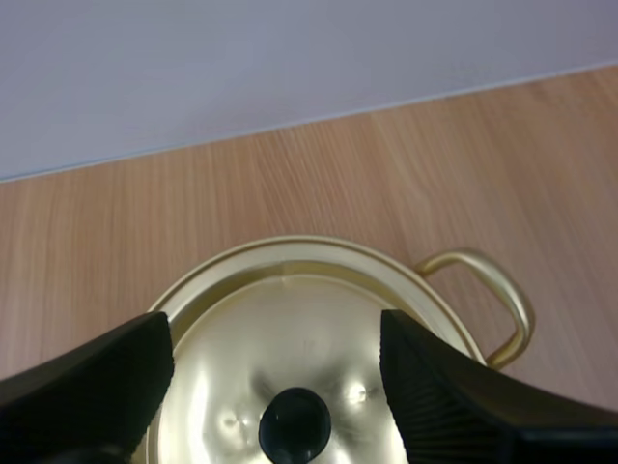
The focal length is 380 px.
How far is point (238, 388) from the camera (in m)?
0.17
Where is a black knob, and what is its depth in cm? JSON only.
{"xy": [294, 423], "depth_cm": 13.5}
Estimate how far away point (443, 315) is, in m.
0.17
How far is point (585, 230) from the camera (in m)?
0.25
